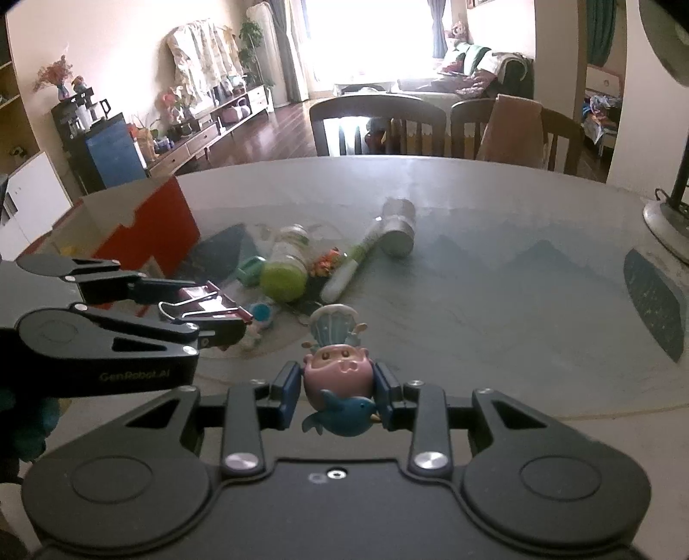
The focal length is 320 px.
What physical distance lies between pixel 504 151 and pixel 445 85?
3.779 ft

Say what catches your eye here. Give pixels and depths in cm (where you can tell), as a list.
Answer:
- bright window (370, 38)
- low media cabinet (224, 125): 319.4 cm
- sofa (473, 82): 149.2 cm
- glass-topped table (495, 275)

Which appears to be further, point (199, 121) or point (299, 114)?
point (299, 114)

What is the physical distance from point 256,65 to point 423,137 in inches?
134.36

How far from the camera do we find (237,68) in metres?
3.262

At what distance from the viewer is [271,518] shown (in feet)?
0.145

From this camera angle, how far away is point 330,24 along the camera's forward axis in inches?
131.77

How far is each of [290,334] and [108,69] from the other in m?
3.111

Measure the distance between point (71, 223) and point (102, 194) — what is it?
0.300 feet

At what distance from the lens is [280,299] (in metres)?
0.317

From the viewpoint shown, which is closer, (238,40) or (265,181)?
(265,181)

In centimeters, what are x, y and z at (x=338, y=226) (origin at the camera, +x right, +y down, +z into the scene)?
(0.3, -9.2, 41.5)

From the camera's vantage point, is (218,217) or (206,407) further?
(218,217)

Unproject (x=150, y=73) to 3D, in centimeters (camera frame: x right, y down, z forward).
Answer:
(-181.8, -218.0, 218.5)

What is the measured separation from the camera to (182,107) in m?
2.602

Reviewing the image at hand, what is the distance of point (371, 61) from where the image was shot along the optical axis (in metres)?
3.675

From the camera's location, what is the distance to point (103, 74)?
5.507 ft

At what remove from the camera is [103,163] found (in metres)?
1.698
